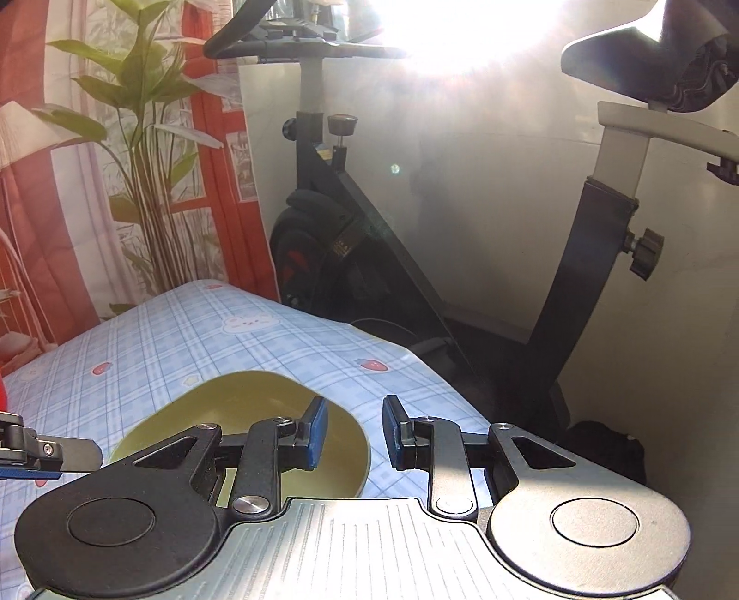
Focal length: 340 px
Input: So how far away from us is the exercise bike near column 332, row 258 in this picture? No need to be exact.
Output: 693 mm.
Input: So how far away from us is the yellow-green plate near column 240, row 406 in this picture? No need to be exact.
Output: 221 mm.
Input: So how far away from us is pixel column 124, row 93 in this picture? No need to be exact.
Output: 413 mm.
